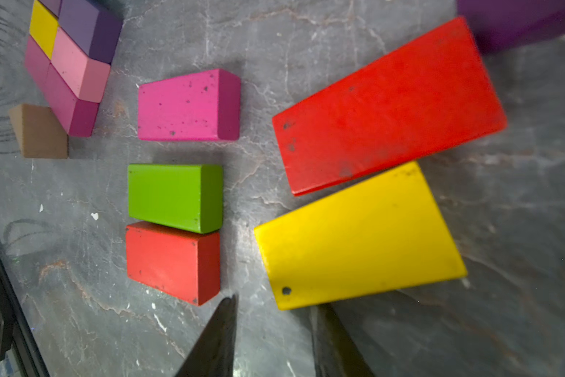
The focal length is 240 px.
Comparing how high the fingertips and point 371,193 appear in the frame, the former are lower.
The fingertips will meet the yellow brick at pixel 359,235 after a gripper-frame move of 1.0 inches right, 1.5 inches up and 0.2 inches back.
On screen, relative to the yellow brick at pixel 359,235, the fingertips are lower.
